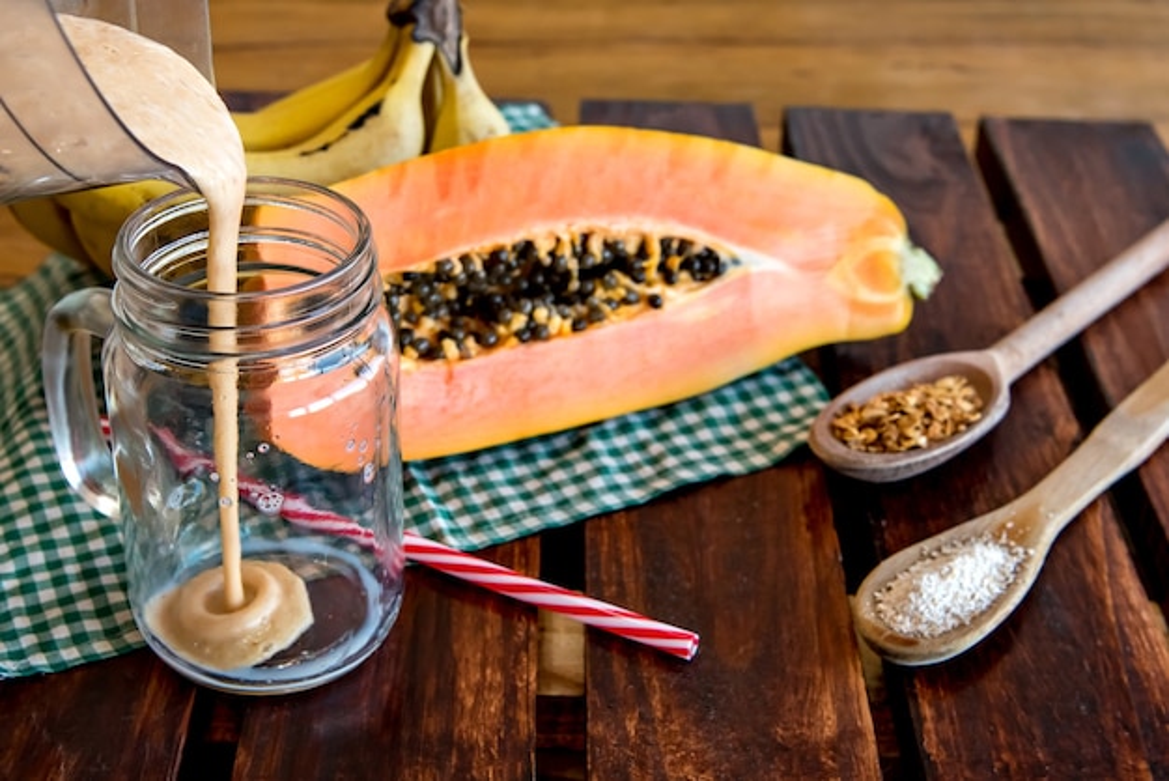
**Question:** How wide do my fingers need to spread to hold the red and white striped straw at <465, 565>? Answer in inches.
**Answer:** Just about 0.3 inches.

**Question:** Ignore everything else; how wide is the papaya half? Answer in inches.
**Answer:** Just about 3.7 inches.

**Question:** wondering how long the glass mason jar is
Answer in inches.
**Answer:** My estimate is 5.9 inches.

